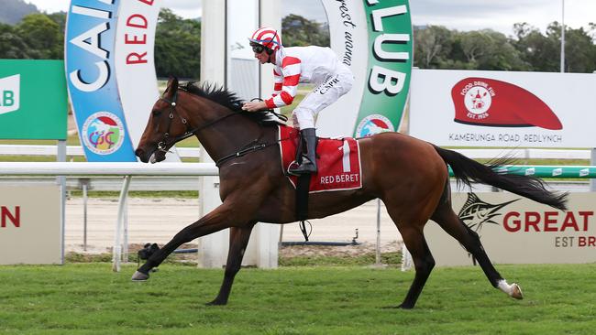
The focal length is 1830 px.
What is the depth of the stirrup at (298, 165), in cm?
1151.6
